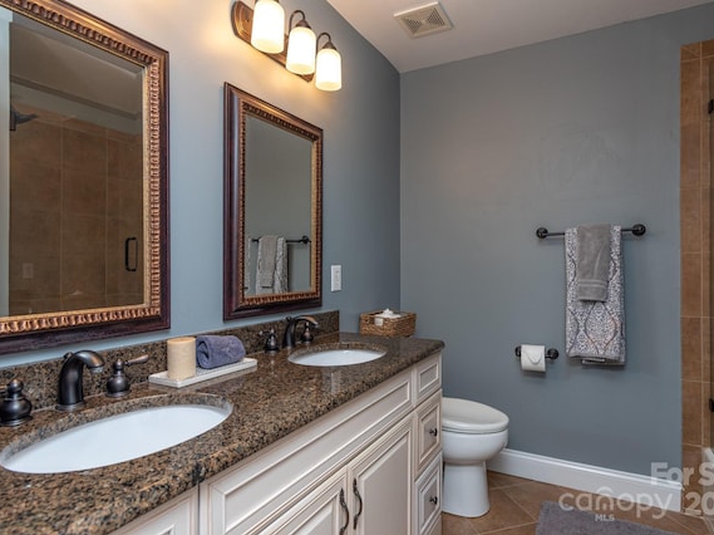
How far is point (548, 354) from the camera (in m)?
2.309
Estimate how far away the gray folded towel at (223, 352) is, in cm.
121.3
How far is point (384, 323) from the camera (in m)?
2.176
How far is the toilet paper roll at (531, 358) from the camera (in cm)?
231.2
